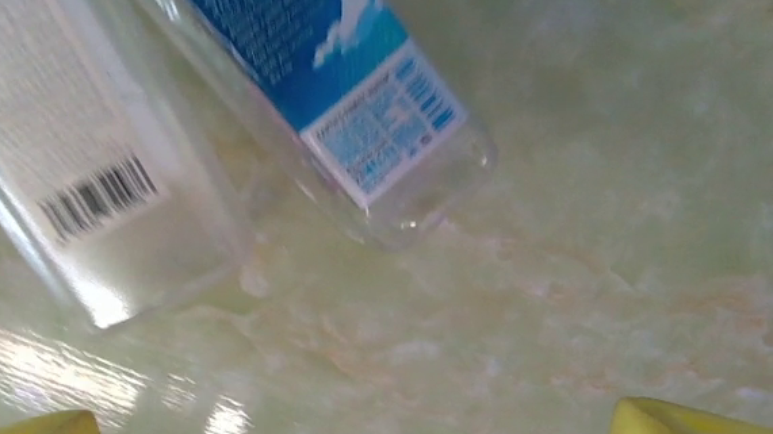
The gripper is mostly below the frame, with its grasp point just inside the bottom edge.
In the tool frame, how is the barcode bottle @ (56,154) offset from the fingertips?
left 0.073 meters, then up 0.033 meters, then forward 0.055 meters
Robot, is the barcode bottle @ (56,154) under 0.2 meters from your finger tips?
yes
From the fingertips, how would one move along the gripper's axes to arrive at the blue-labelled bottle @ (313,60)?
left 0.010 meters, then up 0.053 meters, then forward 0.073 meters
